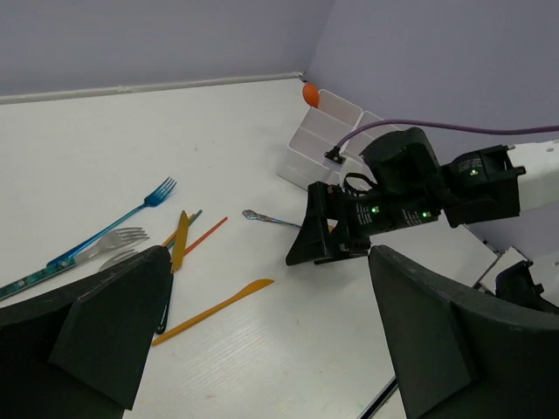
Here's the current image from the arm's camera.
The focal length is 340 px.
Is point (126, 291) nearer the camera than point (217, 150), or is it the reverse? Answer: Point (126, 291)
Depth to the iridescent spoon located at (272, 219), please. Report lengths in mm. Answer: Approx. 587 millimeters
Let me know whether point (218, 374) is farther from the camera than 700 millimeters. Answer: No
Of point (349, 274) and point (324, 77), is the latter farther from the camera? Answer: Yes
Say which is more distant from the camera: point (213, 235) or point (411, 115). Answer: Point (411, 115)
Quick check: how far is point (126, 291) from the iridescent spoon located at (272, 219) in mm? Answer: Approx. 482 millimeters
